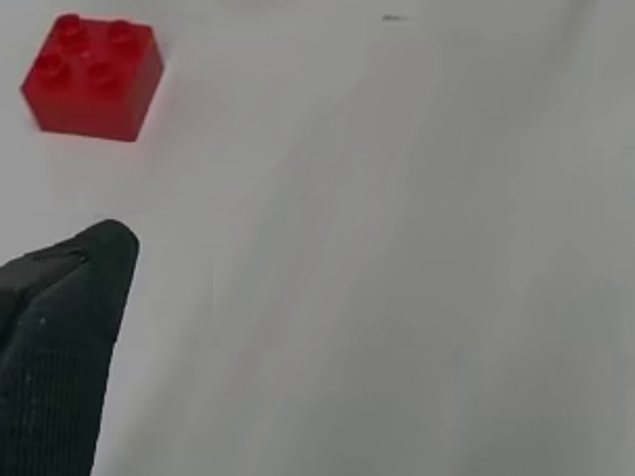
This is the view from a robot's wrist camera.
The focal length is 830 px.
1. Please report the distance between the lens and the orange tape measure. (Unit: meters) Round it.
not in view
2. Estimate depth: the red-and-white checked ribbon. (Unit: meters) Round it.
not in this picture
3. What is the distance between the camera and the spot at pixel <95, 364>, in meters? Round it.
0.09m
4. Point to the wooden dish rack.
can't see any wooden dish rack
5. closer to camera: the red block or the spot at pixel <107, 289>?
the spot at pixel <107, 289>
